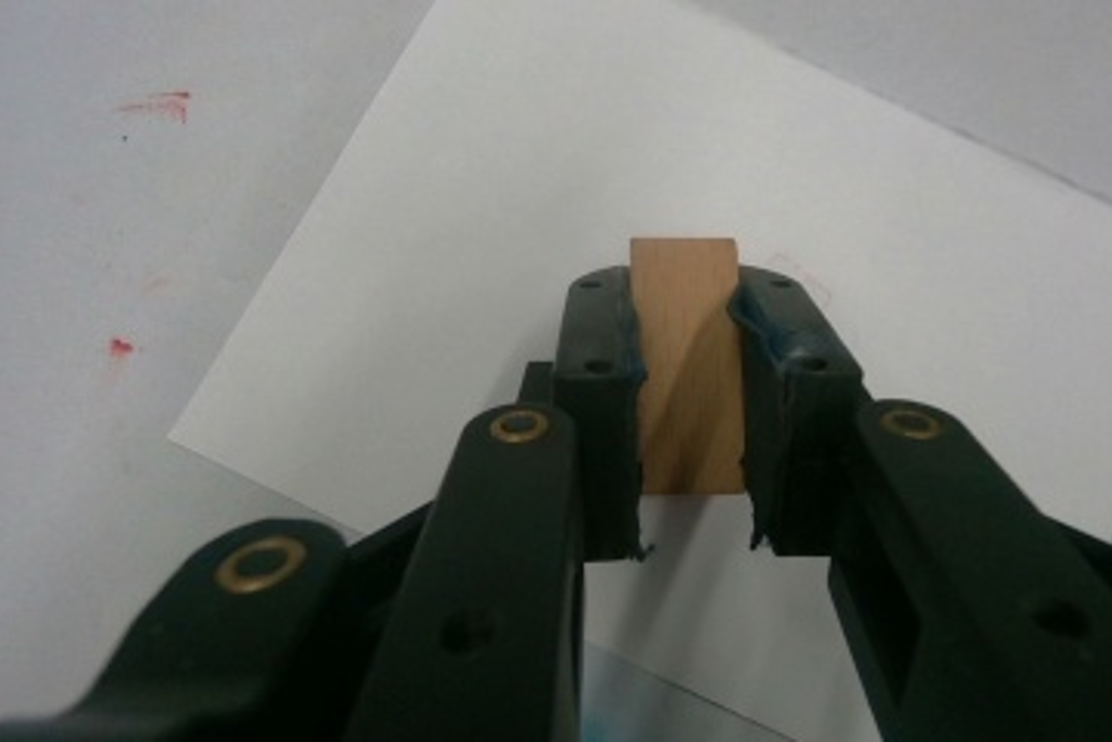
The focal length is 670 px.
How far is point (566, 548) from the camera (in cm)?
6.2
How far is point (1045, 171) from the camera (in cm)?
12.5
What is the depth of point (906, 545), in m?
0.07
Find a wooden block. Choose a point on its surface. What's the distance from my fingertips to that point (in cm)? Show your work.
Where the fingertips would meet: pixel (675, 342), depth: about 10.8 cm
Wooden block: pixel (684, 270), depth: about 10.3 cm
Ahead = object depth - fingertip depth = 10.3 - 10.8 = -0.5 cm
Right of the fingertips: about 0.1 cm
Down from the fingertips: about -1.1 cm
Distance = sqrt(ahead^2 + right^2 + down^2) = sqrt((-0.5)^2 + 0.1^2 + (-1.1)^2) = 1.2 cm
